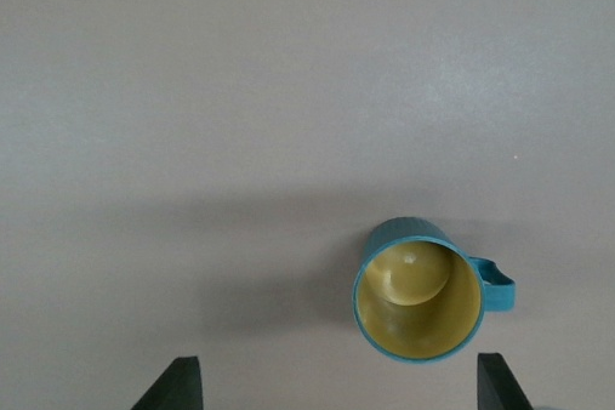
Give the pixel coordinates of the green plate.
I don't see a green plate.
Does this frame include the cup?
yes
